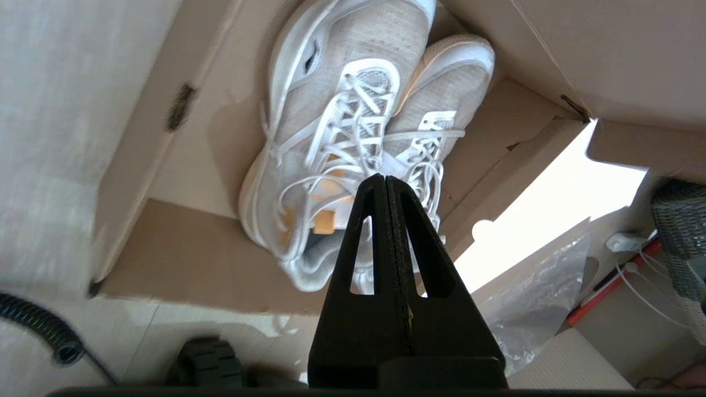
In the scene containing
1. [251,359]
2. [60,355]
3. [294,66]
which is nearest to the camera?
[294,66]

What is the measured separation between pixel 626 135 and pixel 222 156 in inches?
14.20

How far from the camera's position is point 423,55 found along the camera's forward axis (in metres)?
0.28

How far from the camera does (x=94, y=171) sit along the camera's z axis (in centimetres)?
32.1

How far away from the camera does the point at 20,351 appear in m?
0.40

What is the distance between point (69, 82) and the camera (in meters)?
0.27

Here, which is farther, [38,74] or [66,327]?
[66,327]

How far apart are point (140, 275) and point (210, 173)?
123 millimetres

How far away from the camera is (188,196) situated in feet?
1.23

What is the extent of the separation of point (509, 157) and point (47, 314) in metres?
0.45

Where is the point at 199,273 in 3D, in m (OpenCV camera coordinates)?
(-0.138, 0.065, 0.325)

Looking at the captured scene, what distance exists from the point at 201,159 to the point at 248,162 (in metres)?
0.05

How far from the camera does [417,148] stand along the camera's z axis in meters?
0.30

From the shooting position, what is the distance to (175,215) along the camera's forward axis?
36.3 cm

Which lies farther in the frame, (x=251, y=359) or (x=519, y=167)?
(x=251, y=359)

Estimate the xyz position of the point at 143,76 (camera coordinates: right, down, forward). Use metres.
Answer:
(-0.171, -0.103, 0.294)

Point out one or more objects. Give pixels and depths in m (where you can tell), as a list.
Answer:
- coiled cable (38, 331)
- shoes (353, 138): 0.270 m

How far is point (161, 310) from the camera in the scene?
0.46m
